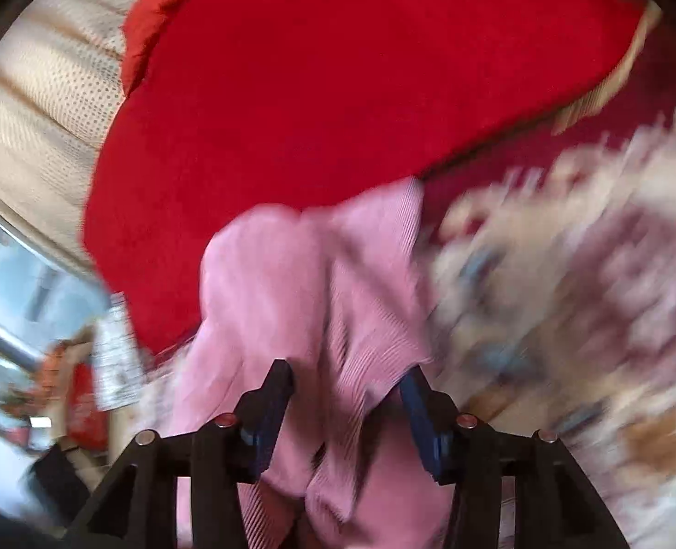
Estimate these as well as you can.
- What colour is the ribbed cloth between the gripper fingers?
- The ribbed cloth is pink.
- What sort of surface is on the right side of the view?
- A fabric with a floral pattern
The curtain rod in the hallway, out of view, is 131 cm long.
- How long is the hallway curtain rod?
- 131 cm
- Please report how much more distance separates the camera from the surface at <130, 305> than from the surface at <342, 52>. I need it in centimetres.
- The surface at <130, 305> sits 41.1 centimeters further back.
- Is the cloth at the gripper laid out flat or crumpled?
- It's crumpled and bunched up.
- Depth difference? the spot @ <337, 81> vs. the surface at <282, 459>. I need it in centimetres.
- Looks like 15.4 centimeters.
